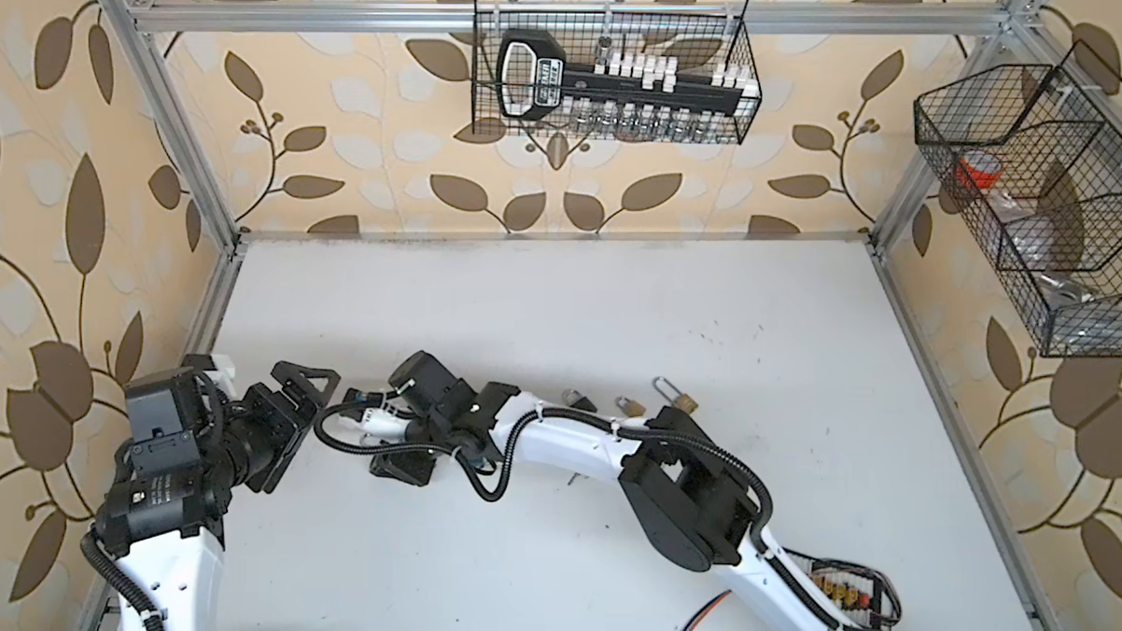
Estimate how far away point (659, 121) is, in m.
0.90
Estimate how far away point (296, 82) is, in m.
1.03
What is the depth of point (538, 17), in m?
0.92
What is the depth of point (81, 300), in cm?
87.5
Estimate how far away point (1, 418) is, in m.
0.74
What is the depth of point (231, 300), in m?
1.16
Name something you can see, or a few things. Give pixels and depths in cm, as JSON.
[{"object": "socket set black holder", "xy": [638, 86], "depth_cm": 83.9}]
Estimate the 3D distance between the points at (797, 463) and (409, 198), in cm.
75.2
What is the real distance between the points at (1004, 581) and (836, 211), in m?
0.63
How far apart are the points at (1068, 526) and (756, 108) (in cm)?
65.0
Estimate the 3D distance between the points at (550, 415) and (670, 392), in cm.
38.6
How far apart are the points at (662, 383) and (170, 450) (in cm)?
68.7
